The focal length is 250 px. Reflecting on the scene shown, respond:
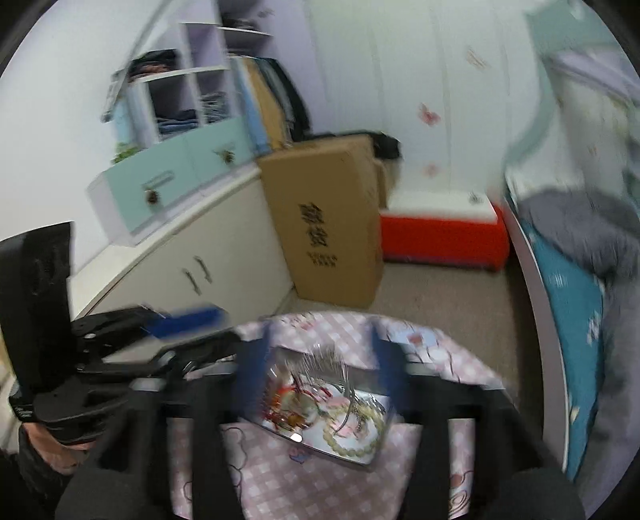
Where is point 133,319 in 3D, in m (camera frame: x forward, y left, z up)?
(0.142, 0.138, -0.044)

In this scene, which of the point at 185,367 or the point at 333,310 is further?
the point at 333,310

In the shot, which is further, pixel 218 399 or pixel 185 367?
pixel 185 367

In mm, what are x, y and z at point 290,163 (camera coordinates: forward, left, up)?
(946, 117, 392)

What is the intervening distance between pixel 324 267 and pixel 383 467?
1070mm

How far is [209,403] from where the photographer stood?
0.214 ft

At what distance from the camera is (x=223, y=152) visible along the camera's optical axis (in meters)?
0.969

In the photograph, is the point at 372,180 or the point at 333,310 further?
the point at 333,310

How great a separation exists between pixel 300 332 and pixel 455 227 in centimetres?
114.1

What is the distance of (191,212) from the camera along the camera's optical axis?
81.4cm

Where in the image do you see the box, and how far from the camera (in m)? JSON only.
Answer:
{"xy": [320, 412], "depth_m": 0.250}

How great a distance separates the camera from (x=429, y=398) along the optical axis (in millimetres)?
65

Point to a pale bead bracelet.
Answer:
[357, 436]

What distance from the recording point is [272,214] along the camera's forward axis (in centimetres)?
115.6

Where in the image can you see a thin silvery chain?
(323,355)

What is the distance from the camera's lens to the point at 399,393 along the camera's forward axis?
0.076 m

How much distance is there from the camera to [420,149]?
1323mm

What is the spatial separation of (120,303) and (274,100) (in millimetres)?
1156

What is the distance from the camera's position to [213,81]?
904 millimetres

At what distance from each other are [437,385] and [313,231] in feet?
3.519
